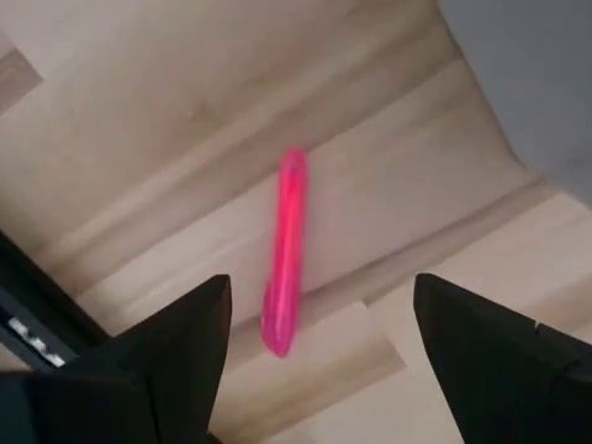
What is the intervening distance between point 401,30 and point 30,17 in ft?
0.401

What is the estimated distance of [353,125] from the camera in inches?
5.77

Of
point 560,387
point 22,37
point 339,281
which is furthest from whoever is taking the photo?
point 339,281

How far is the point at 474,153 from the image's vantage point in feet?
0.502

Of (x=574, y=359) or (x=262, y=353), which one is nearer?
(x=574, y=359)

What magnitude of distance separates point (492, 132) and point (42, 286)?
0.608 feet

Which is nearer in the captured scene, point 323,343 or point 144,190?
point 144,190

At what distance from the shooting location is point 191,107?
14.1cm

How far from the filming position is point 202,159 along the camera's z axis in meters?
0.148

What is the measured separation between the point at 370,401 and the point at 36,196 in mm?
177

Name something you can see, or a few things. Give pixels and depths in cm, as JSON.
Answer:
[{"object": "pink marker", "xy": [286, 252], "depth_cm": 15.7}]

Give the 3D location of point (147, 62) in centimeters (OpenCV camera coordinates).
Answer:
(-5.1, -5.4, 13.5)

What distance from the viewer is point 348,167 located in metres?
0.153

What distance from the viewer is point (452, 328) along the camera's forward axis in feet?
0.286

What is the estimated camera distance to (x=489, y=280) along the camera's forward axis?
0.175m

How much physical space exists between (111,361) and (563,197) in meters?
0.174

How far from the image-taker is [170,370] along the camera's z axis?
64mm

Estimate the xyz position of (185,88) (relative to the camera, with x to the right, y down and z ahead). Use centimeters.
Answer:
(-3.8, -4.7, 13.9)
